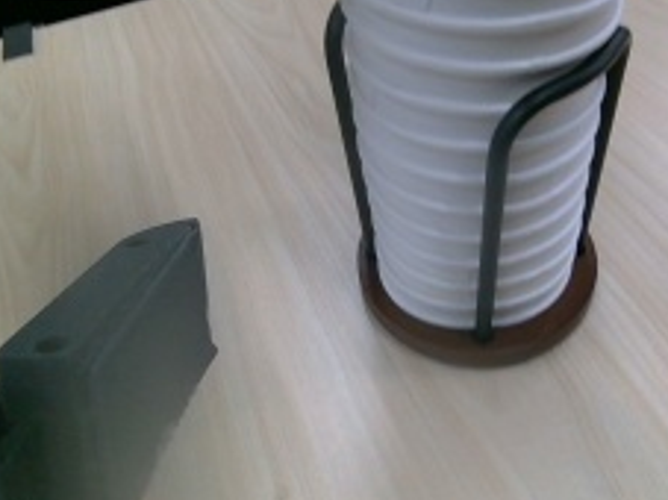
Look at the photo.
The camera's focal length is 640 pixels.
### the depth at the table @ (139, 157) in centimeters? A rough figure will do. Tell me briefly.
In this image, the depth of the table @ (139, 157) is roughly 39 centimeters.

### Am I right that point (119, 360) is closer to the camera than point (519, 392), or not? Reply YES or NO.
YES.

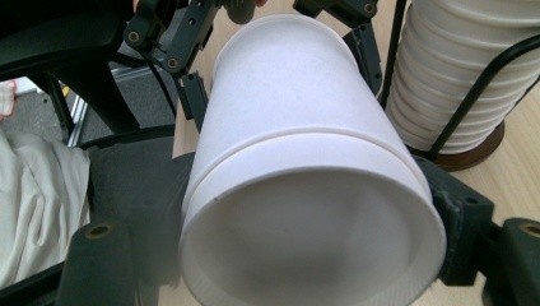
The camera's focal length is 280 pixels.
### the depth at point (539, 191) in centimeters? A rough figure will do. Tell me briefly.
In this image, the depth of point (539, 191) is roughly 22 centimeters.

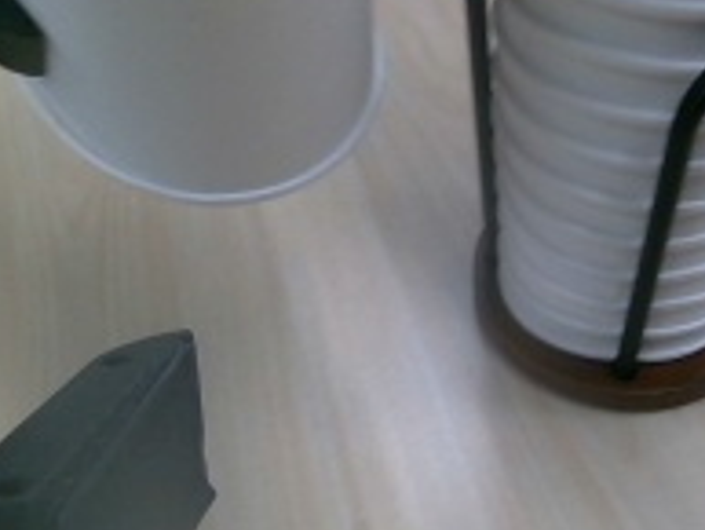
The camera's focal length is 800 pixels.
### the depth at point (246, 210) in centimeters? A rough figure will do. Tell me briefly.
In this image, the depth of point (246, 210) is roughly 34 centimeters.

